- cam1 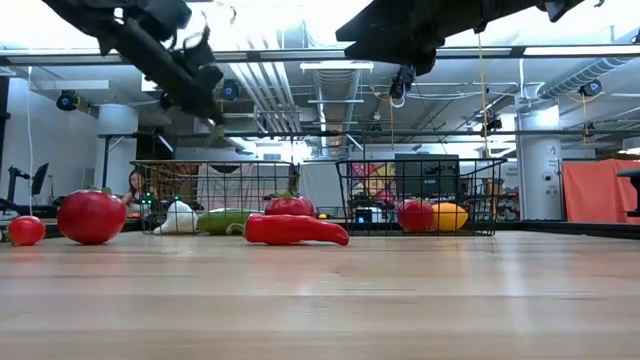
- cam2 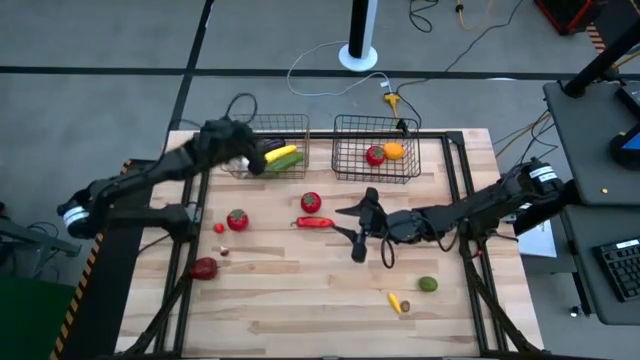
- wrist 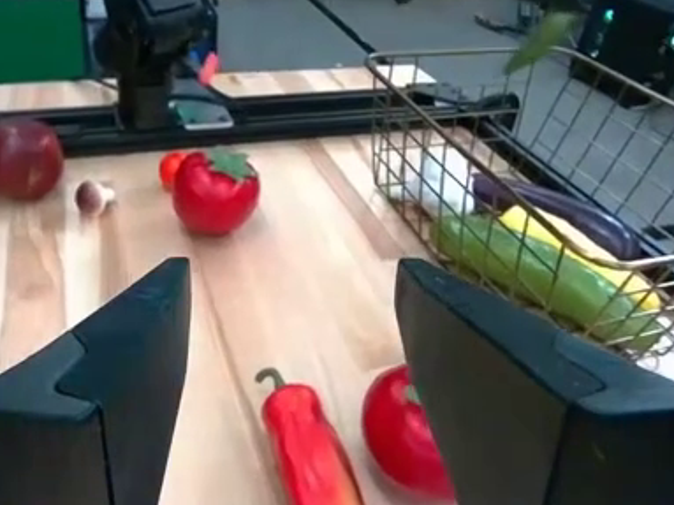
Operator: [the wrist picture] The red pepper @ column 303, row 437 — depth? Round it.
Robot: 29 centimetres.
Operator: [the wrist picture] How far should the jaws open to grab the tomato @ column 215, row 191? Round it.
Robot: 7 centimetres.
